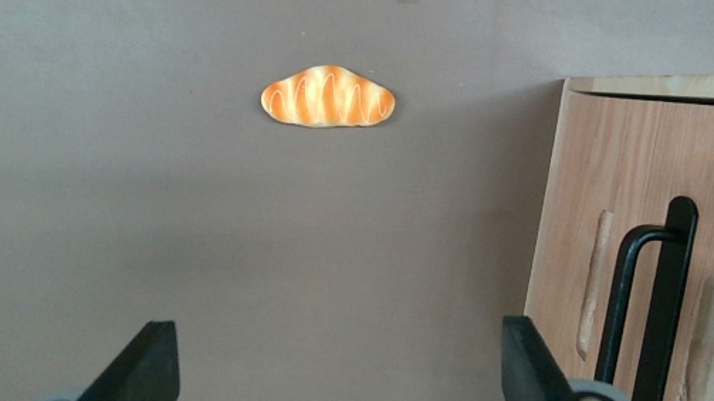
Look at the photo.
From the image, estimate how long the small striped bread roll really is. (in centimeters) Use a full sentence.
At full length, the small striped bread roll measures close to 13.4 cm.
Verify: width of the small striped bread roll > 3 cm?
yes
What's the camera depth reading for the slim black bar handle? (in centimeters) Use a full sentence.
Along the camera's viewing axis, the slim black bar handle is 33.4 cm out.
Find the distance between the small striped bread roll and the camera. (in centimeters) Use a full sentence.
In camera coordinates, the small striped bread roll has a depth of 55.0 cm.
